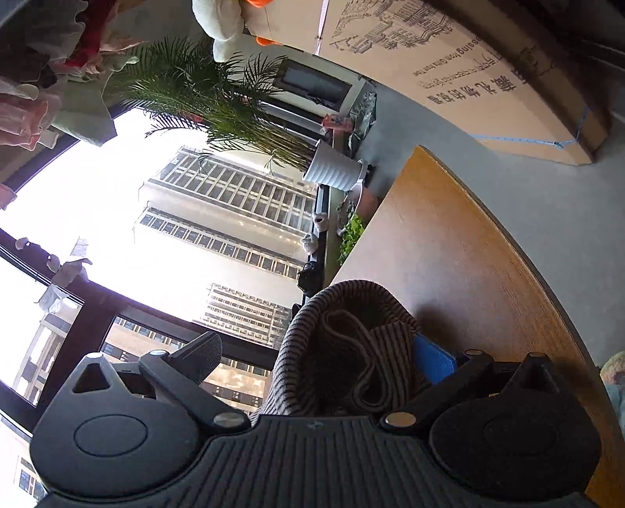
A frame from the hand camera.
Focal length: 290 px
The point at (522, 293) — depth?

About 111 mm

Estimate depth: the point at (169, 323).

About 1076 mm

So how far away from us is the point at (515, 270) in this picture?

About 119 mm

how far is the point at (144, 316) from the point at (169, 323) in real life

About 119 mm

